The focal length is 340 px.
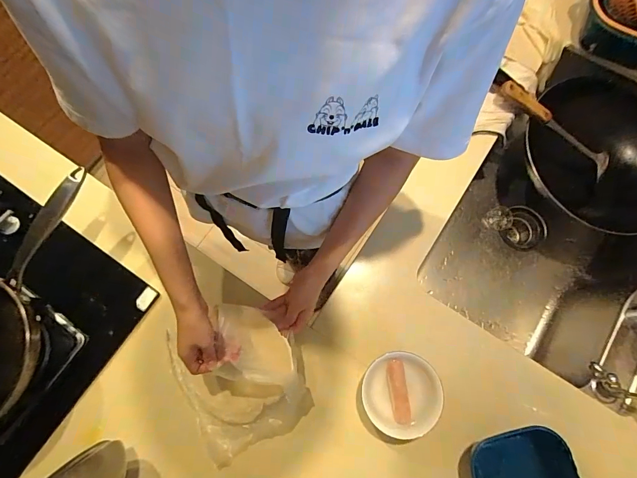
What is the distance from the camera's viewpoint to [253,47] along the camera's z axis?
237mm

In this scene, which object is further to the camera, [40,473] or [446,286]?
[446,286]

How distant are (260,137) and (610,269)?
85.0 cm

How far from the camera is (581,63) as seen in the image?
736 millimetres

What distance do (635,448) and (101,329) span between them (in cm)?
98.5

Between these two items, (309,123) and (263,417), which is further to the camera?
(263,417)

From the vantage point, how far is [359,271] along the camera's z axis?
651 mm

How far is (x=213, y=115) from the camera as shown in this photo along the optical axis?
0.969ft

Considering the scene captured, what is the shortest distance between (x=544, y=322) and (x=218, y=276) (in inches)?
29.16

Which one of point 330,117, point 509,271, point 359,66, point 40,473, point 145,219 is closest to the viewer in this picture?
point 359,66

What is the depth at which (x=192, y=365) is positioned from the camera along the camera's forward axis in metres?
0.51

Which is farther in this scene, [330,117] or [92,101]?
[92,101]

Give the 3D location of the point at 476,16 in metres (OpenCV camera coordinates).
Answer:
(0.111, -0.156, 0.237)

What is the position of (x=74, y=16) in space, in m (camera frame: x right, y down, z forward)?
(-0.175, -0.159, 0.242)

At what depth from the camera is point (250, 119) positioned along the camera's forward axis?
29.1 centimetres

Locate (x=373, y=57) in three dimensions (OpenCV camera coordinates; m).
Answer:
(0.040, -0.131, 0.244)

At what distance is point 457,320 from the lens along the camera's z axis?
0.61 m

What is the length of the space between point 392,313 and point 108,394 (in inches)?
20.27

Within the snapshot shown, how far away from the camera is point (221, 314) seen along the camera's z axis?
56.9 centimetres

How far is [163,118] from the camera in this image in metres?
0.31

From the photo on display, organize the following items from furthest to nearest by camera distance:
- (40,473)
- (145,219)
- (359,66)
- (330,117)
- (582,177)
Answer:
(582,177)
(40,473)
(145,219)
(330,117)
(359,66)

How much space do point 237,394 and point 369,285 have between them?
0.30 m

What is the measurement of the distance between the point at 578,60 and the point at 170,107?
2.860 ft
